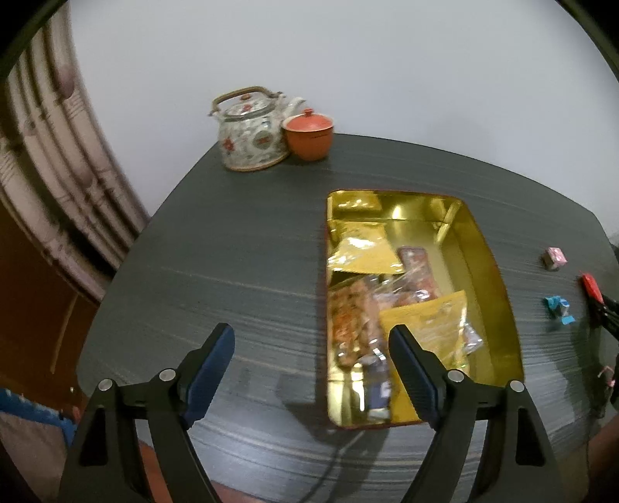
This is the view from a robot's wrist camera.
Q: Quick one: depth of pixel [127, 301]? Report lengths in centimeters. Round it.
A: 24 centimeters
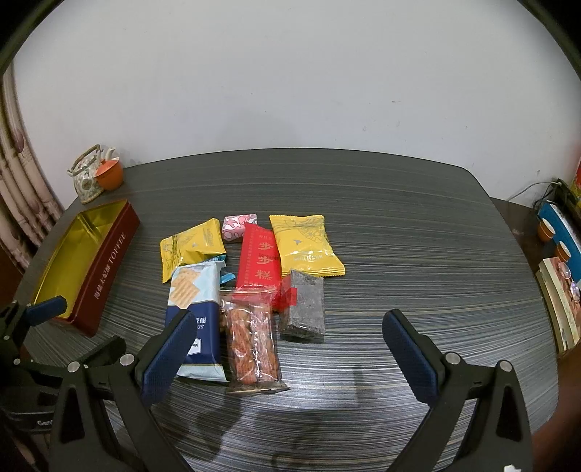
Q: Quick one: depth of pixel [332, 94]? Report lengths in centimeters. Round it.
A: 37 centimeters
